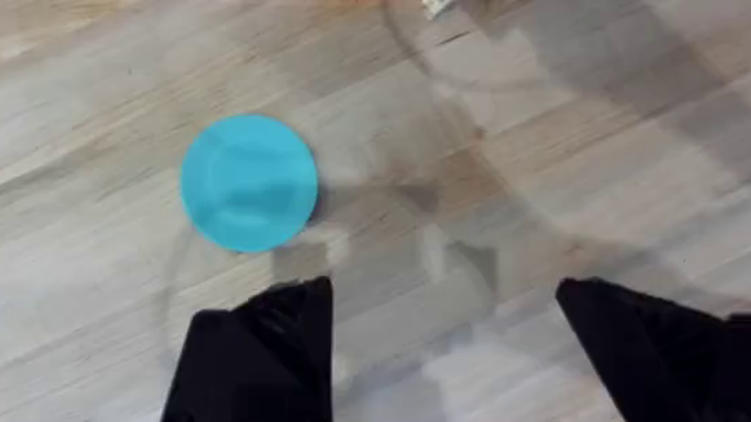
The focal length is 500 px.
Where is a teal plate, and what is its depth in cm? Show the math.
Location: (248, 181)
Edges: (179, 184), (317, 184)
Apparent size = 317 - 179 = 138 px
Actual size ≈ 11.5 cm
Depth = focal length × actual size / apparent size = 500 × 11.5 / 138 = 41.7 cm
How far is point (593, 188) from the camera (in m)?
0.44
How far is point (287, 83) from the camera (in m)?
0.43
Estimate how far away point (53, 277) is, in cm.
42.3
